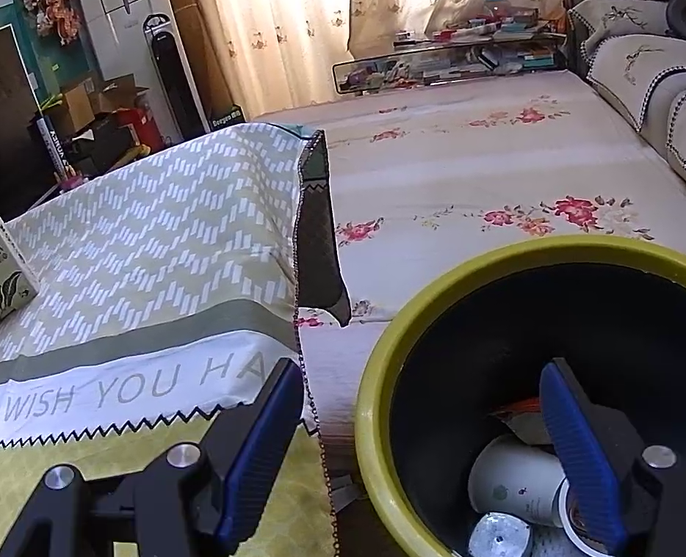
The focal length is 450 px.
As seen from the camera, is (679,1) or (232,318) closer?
(232,318)

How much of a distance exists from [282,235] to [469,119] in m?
1.570

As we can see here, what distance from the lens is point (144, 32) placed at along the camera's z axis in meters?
1.946

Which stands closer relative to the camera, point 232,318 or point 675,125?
point 232,318

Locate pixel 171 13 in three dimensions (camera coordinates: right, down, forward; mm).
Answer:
(-1015, -1421, 2066)

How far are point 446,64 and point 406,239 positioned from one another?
1.489 metres

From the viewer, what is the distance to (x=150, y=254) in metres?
0.304

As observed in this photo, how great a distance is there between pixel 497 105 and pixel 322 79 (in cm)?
127.4

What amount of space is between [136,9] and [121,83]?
45.6 centimetres

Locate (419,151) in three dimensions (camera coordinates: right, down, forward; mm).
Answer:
(261, -447, 1530)

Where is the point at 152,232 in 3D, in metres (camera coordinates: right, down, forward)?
(-0.150, -0.034, 0.329)

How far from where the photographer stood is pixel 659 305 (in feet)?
0.770

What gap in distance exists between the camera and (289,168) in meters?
0.398

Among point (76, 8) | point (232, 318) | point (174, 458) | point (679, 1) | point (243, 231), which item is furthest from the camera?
point (76, 8)

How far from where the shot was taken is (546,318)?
0.282 meters

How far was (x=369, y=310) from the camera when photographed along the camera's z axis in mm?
968

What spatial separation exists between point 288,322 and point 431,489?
154 mm

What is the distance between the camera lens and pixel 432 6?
224.8 cm

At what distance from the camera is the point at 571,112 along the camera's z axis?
1.511 metres

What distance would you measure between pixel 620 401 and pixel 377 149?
1462mm

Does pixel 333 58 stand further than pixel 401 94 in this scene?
Yes

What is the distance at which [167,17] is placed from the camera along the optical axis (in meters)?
1.978

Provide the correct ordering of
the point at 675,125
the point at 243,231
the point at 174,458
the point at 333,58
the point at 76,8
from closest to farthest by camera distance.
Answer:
1. the point at 174,458
2. the point at 243,231
3. the point at 675,125
4. the point at 76,8
5. the point at 333,58
